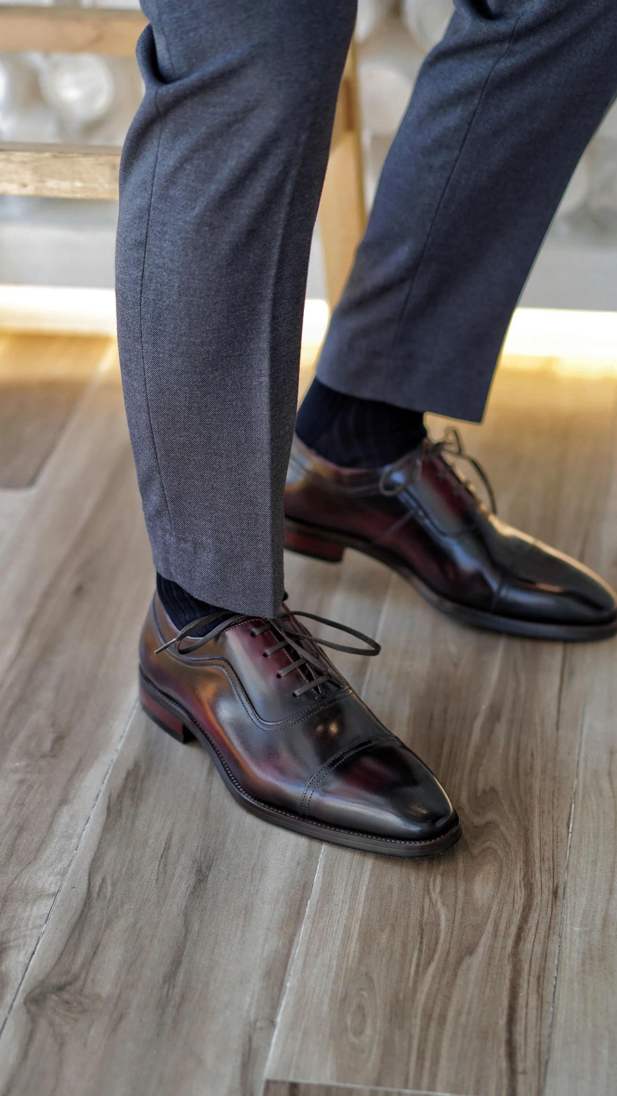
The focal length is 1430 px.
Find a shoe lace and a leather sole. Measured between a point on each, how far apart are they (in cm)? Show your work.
Shoe lace: pixel (284, 642), depth ≈ 99.7 cm
Leather sole: pixel (264, 810), depth ≈ 97.9 cm
Offset in the image plane ≈ 11.4 cm
Depth offset = 99.7 − 97.9 = 1.8 cm
Distance = √(offset in the image plane² + depth offset²) = √(11.4² + 1.8²) = 11.5 cm
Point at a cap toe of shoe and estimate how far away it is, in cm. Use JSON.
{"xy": [384, 796], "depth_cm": 94.5}
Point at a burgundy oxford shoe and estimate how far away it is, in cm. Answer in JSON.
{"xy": [291, 731], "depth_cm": 97.2}
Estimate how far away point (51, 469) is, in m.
1.371
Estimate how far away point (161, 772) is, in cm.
102.8
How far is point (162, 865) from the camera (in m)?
0.961
